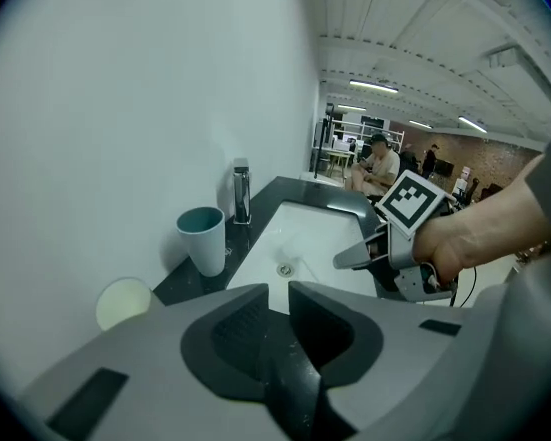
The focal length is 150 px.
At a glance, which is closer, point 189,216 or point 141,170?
point 141,170

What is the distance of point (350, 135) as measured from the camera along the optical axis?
4.269 metres

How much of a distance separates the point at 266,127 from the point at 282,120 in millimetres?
295

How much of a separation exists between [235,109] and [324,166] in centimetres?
457.0

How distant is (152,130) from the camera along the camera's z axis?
7.24 inches

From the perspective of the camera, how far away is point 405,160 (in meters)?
1.810

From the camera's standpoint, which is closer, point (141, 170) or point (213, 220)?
point (141, 170)

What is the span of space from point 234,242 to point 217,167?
0.220 meters

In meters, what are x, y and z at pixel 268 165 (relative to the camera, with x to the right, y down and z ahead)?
(-0.039, -0.298, 0.782)

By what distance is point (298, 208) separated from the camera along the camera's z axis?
654 millimetres

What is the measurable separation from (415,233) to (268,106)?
29.21 inches

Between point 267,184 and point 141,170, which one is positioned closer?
point 141,170

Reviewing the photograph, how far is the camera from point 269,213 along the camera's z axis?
583mm

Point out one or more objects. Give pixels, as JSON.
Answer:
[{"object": "sink", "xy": [308, 236]}]

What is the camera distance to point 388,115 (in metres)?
3.810

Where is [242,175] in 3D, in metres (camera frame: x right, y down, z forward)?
(-0.094, -0.127, 0.411)

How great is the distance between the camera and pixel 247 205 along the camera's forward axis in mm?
469

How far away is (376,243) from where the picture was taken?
222 millimetres
